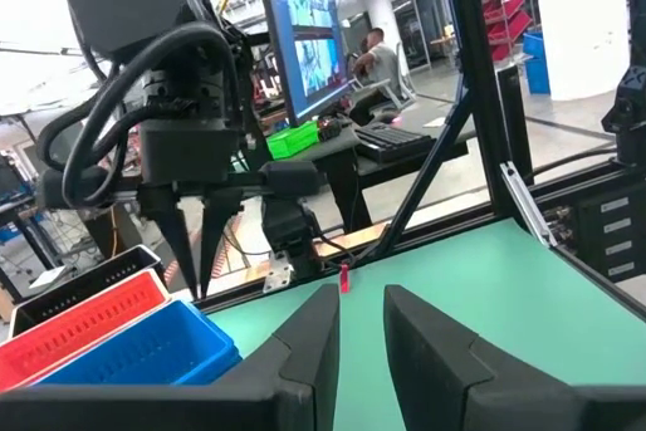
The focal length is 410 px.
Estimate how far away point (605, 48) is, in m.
3.919
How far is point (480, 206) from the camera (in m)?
0.733
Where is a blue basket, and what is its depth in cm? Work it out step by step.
Pixel: (536, 64)
Opposite edges: (535, 59), (540, 93)
Span in the image = sqrt((540 - 535)^2 + (93 - 59)^2) = 34 px
Real span ≈ 40.1 cm
Distance from the camera = focal length * real span / span in the image = 410 * 40.1 / 34 = 483.6 cm
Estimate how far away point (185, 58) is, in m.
0.275
